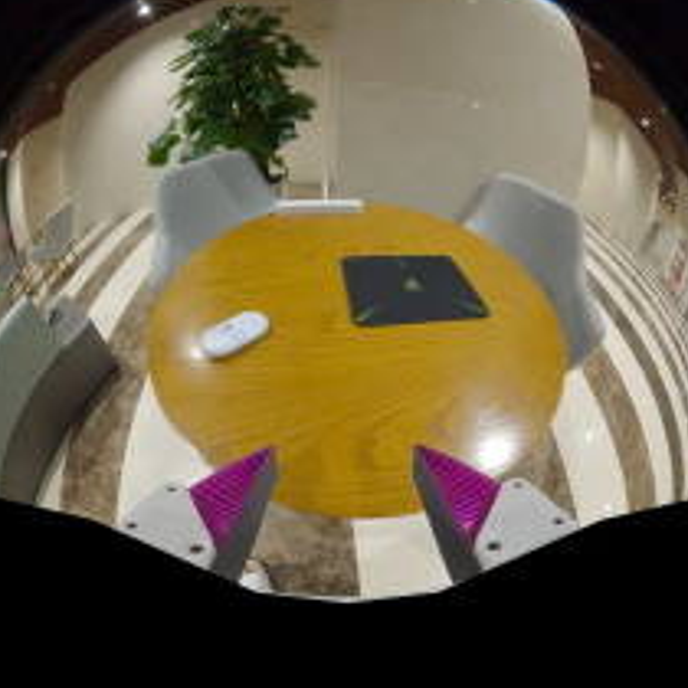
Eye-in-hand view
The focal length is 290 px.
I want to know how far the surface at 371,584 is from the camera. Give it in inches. 28.1 inches.
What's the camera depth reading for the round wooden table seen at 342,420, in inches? That's 12.9 inches.
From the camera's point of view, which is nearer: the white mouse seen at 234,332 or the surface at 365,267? The closer one is the white mouse seen at 234,332.
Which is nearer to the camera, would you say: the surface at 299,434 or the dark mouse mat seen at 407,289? It's the surface at 299,434.
